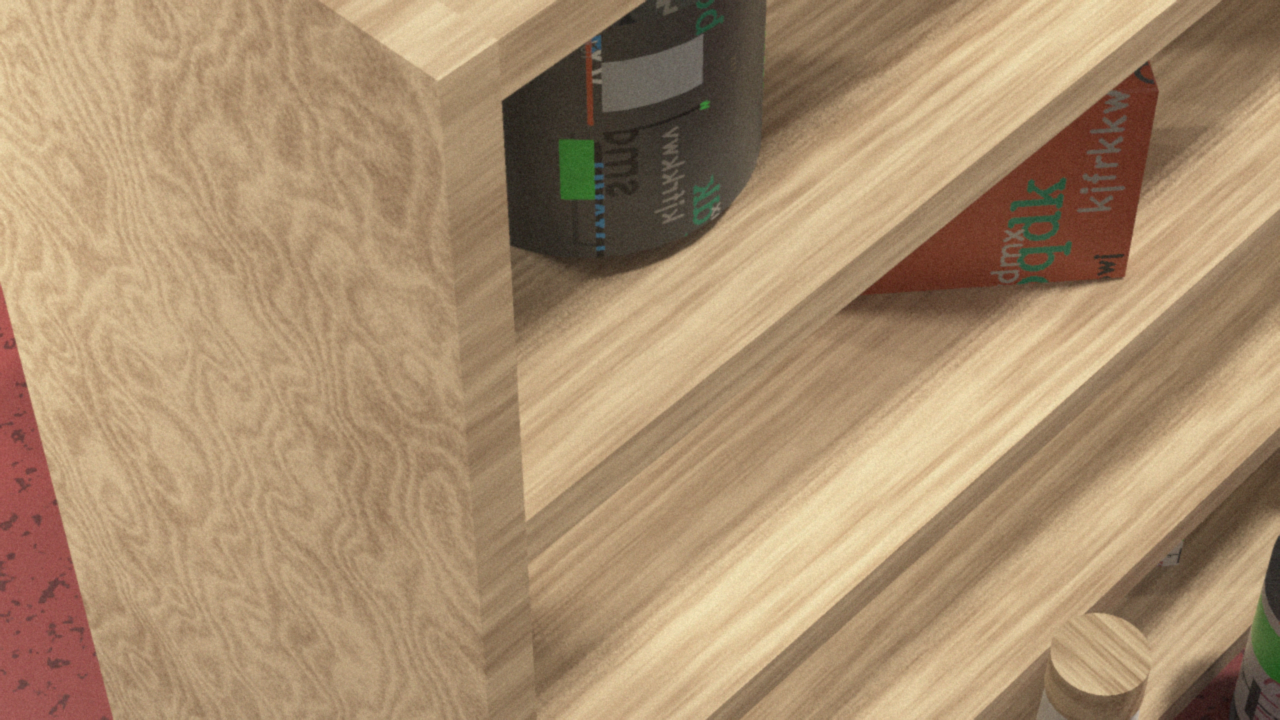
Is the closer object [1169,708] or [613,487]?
[613,487]

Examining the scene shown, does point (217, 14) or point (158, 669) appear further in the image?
point (158, 669)

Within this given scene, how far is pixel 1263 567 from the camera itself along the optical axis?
1.11 m

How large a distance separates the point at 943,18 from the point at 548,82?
0.15 m

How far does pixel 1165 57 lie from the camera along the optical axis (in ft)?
2.96

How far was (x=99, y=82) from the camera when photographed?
58.9 centimetres

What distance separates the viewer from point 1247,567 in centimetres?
110.9

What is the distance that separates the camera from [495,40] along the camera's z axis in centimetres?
49.2

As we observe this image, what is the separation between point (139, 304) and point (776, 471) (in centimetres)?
21.6

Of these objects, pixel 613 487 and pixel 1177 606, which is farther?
pixel 1177 606

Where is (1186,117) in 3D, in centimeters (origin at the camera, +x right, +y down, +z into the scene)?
(17.5, -7.8, 88.2)

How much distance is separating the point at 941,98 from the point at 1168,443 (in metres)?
0.32

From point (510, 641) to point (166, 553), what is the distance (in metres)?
0.14

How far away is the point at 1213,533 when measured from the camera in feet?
3.68

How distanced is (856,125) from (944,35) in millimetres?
41

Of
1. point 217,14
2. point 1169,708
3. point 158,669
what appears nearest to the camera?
point 217,14

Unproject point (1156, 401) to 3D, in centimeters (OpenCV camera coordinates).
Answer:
(18.5, 1.5, 98.5)

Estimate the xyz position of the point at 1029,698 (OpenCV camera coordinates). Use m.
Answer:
(0.151, 0.131, 1.067)

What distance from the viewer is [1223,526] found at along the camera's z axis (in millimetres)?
1124

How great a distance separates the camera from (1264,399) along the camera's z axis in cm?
98.6

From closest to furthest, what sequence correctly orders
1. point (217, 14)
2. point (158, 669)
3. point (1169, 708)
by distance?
point (217, 14) < point (158, 669) < point (1169, 708)

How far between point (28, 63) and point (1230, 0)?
458mm

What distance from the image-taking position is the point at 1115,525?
948 mm
